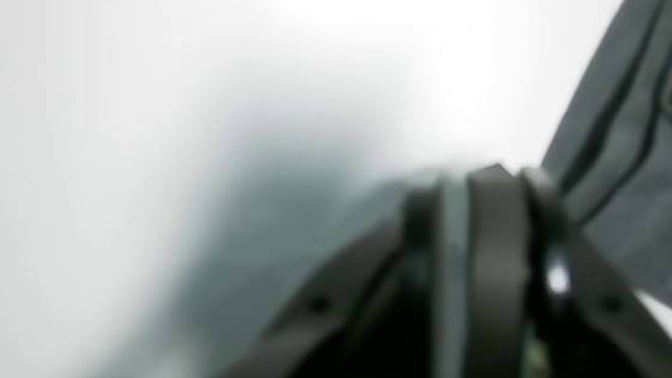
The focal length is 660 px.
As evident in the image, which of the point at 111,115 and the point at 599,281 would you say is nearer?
the point at 599,281

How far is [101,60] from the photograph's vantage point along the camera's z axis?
0.535 feet

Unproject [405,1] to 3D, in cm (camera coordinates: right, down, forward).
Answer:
(1.7, -4.3, 15.6)

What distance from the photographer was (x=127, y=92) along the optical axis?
0.537 feet

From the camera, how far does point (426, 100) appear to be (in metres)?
0.16

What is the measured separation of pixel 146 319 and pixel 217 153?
0.147 feet

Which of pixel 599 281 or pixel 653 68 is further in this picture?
pixel 653 68

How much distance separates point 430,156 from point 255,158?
0.04 meters

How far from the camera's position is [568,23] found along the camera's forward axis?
153 mm

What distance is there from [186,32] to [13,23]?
36mm

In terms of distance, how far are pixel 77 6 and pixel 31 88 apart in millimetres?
21

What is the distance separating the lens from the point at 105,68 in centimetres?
16.3

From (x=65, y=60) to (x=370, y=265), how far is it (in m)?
0.10

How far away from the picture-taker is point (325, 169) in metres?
0.16

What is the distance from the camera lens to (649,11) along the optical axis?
0.15 metres

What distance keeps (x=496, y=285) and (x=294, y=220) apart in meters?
0.08

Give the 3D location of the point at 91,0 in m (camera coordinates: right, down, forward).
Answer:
(-0.051, -0.041, 0.161)

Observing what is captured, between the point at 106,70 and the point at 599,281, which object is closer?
the point at 599,281

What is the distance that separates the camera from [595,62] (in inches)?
5.97

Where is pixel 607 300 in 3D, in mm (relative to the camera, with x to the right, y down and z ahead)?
(38, 15, 86)

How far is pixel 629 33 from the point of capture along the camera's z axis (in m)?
0.15
